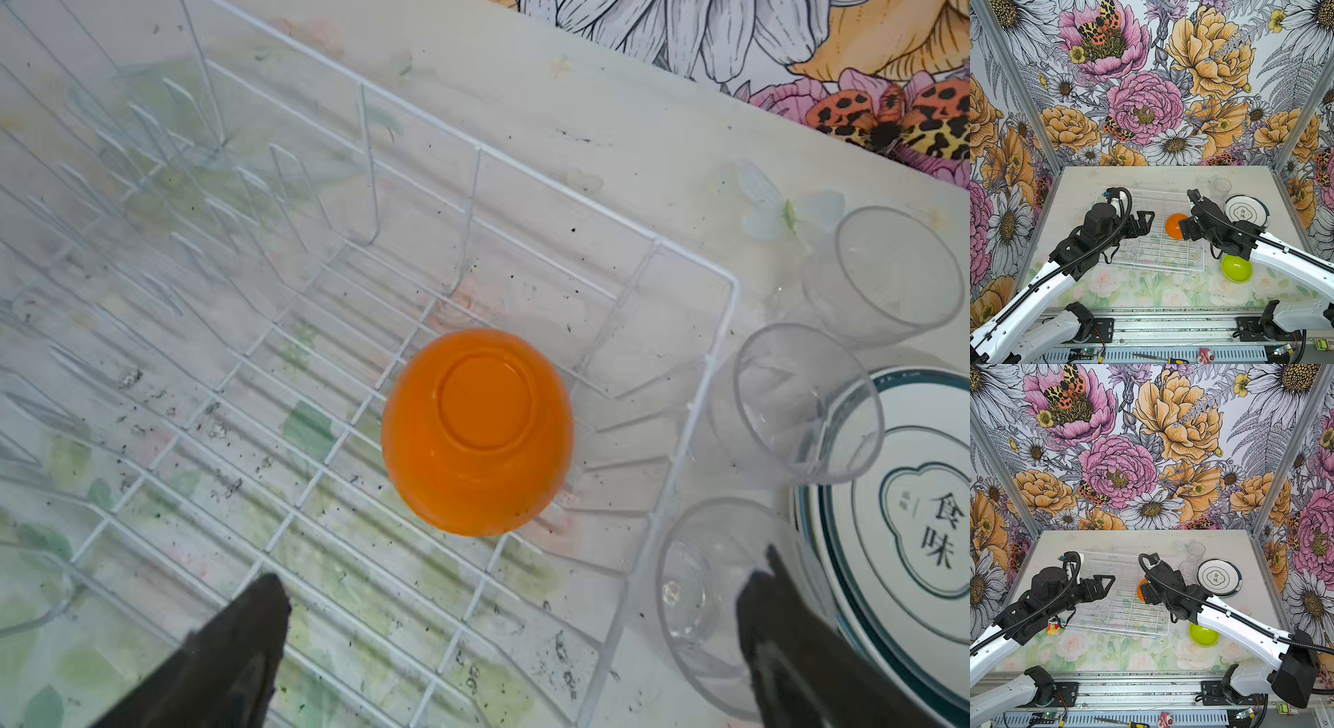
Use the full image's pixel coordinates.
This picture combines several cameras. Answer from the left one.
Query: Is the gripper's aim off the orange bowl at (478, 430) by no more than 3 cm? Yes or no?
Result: no
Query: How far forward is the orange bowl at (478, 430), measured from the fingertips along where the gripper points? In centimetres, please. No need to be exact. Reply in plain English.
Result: The remaining forward travel before the fingers are even with the orange bowl at (478, 430) is 13 cm.
